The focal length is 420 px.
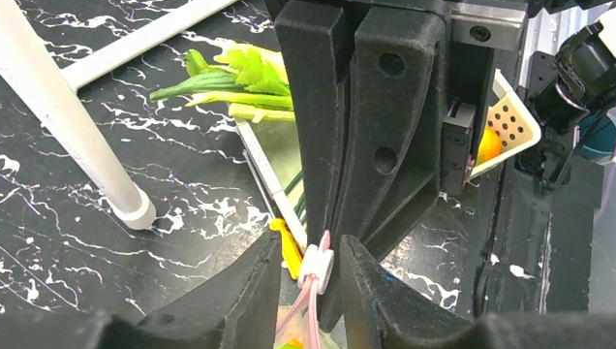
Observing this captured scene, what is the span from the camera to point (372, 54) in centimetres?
11.9

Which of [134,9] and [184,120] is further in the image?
[134,9]

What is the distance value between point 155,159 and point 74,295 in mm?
163

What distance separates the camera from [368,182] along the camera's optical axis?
14.3 cm

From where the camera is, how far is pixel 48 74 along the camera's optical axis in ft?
0.725

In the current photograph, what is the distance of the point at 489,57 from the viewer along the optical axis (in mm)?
131

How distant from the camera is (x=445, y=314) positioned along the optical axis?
0.077 meters

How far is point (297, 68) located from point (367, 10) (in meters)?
0.028

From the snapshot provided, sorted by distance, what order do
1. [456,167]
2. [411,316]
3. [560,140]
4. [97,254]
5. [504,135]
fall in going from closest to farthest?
[411,316] → [456,167] → [97,254] → [504,135] → [560,140]

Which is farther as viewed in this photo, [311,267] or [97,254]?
[97,254]

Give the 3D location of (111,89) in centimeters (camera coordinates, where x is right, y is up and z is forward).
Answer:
(-23.5, 10.2, 51.0)

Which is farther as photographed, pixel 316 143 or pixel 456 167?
pixel 456 167

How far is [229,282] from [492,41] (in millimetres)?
97

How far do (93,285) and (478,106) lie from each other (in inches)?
15.97

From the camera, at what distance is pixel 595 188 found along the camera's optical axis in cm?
52.2

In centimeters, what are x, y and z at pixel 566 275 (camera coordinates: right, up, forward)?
(29.8, -11.7, 46.9)

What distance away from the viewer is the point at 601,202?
51.5cm

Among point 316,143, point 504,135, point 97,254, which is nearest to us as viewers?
point 316,143

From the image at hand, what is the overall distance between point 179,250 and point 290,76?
345 millimetres

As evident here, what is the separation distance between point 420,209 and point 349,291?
3.46 inches

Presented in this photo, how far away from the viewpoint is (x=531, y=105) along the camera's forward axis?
1.814 ft

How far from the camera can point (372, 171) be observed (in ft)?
0.464

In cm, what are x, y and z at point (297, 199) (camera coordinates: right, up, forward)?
(-1.1, -2.8, 47.0)
